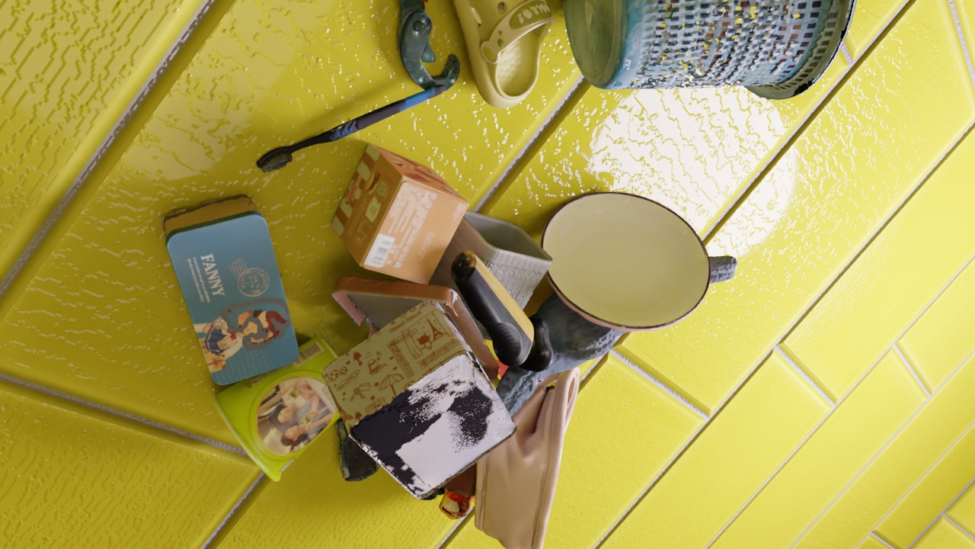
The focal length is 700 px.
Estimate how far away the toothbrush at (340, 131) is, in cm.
64.6
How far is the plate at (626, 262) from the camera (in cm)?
79.2
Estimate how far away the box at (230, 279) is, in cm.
64.8
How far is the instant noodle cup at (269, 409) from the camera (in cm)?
72.2
